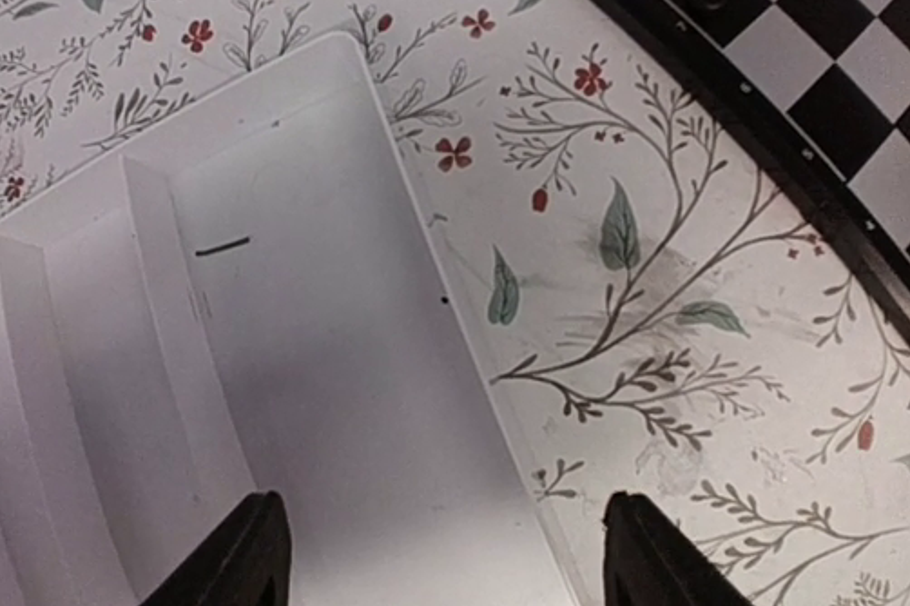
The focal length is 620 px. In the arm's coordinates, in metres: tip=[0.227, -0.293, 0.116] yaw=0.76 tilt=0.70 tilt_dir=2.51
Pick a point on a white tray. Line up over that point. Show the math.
White tray: pixel (116, 380)
Where the gripper would land: (497, 444)
Error right in the image: about -0.157 m
Error up in the image: about 0.016 m
Image right, in the arm's axes = (cos(yaw), sin(yaw)) = (cos(0.76), sin(0.76)) = (0.725, 0.689)
Image up, in the arm's axes = (-sin(yaw), cos(yaw)) = (-0.689, 0.725)
Move = error right * image right + error up * image up = -0.157 * (0.725, 0.689) + 0.016 * (-0.689, 0.725) = (-0.125, -0.097) m
Goal = tip + move = (0.227, -0.293) + (-0.125, -0.097) = (0.102, -0.390) m
Distance to move = sqrt((-0.125)^2 + (-0.097)^2) = 0.158 m
Lined up before moving (within 0.02 m)? 0.158 >= 0.02, so no
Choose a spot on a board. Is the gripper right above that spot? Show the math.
Board: pixel (861, 58)
Where the gripper would land: (497, 444)
Error right in the image: about 0.142 m
Error up in the image: about 0.127 m
Image right, in the arm's axes = (cos(yaw), sin(yaw)) = (cos(0.76), sin(0.76)) = (0.725, 0.689)
Image up, in the arm's axes = (-sin(yaw), cos(yaw)) = (-0.689, 0.725)
Move = error right * image right + error up * image up = 0.142 * (0.725, 0.689) + 0.127 * (-0.689, 0.725) = (0.015, 0.190) m
Goal = tip + move = (0.227, -0.293) + (0.015, 0.190) = (0.242, -0.103) m
Distance to move = sqrt(0.015^2 + 0.190^2) = 0.191 m
Lined up (within 0.02 m)? 0.191 >= 0.02, so no
